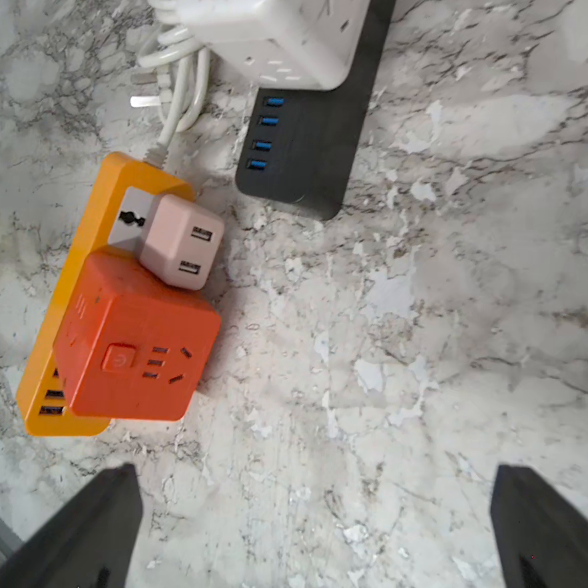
**Sweeping your eyes across from the right edge, would the pink plug be seen before or after the midpoint?**
after

**With the camera held level facing north, which way from centre lies the pink plug, east or west?**
west

**If you rotated this photo by 180 degrees, would the orange cube socket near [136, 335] be the lower of the two, compared with the pink plug?**
no

